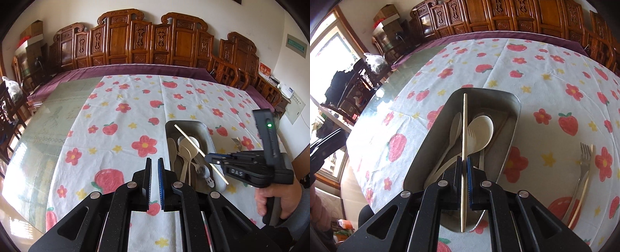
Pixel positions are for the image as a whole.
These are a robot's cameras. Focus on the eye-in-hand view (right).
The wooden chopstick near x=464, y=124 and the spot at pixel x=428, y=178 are 11.6 centimeters apart.
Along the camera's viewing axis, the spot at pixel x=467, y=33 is 93.6 centimeters out.
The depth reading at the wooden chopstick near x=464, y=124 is 15.0 centimeters.
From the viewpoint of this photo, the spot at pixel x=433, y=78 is 36.4 centimeters away.
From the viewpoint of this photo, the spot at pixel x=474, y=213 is 14.8 centimeters away.
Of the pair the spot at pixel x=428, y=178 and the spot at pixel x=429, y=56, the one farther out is the spot at pixel x=429, y=56.
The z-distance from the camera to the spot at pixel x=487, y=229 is 13.1 centimeters.
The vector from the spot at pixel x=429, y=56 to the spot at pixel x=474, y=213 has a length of 65.7 centimeters.
